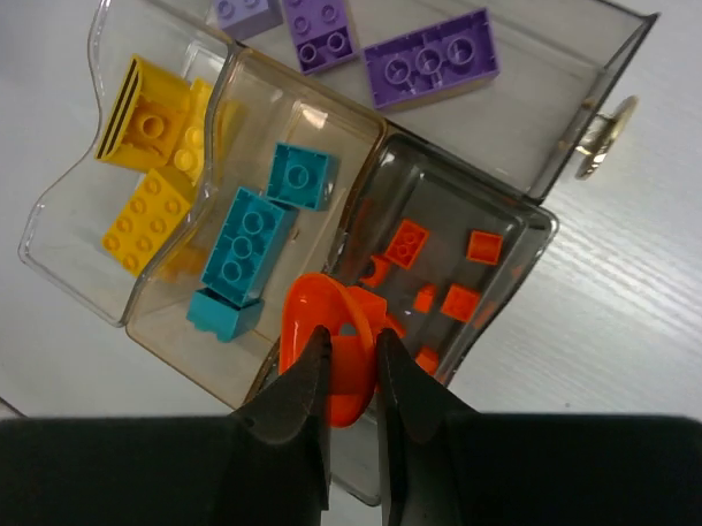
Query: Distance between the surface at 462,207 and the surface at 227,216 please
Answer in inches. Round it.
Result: 5in
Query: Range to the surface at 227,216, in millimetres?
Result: 261mm
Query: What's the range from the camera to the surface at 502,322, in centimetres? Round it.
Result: 25cm
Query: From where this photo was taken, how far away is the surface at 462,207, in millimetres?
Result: 248mm
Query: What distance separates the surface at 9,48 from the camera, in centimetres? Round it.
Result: 32cm
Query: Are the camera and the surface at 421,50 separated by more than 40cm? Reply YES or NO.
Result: NO
